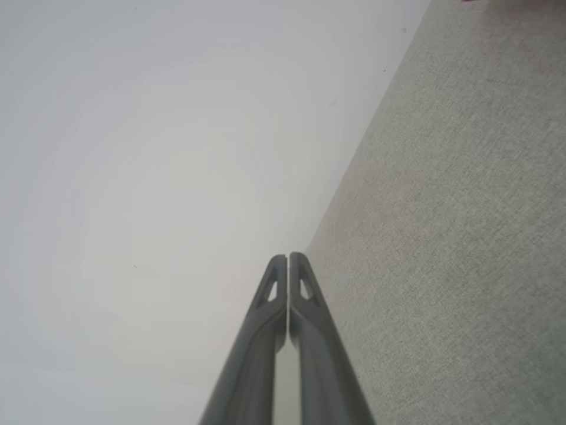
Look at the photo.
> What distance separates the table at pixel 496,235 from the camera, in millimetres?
158 millimetres
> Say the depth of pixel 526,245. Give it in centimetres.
14.2 centimetres
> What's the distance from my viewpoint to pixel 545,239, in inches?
5.3 inches
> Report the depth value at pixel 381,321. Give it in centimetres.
22.9 centimetres
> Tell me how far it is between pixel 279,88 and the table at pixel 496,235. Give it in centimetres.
40.2 centimetres
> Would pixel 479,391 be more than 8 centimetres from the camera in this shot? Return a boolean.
true
